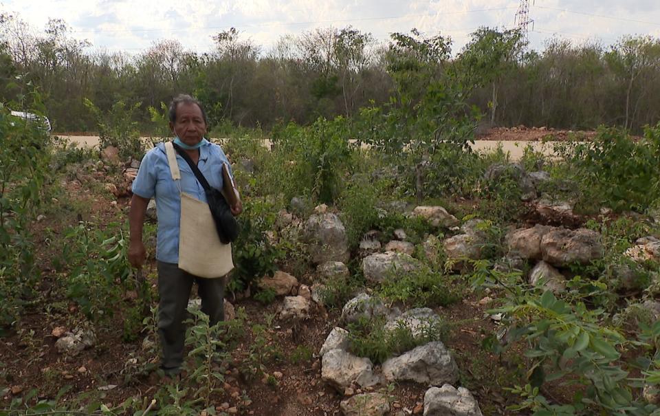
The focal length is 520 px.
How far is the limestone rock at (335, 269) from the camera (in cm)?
390.6
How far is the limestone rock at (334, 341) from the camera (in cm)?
300.4
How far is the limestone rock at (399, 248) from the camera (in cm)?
425.8
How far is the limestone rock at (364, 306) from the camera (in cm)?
322.1
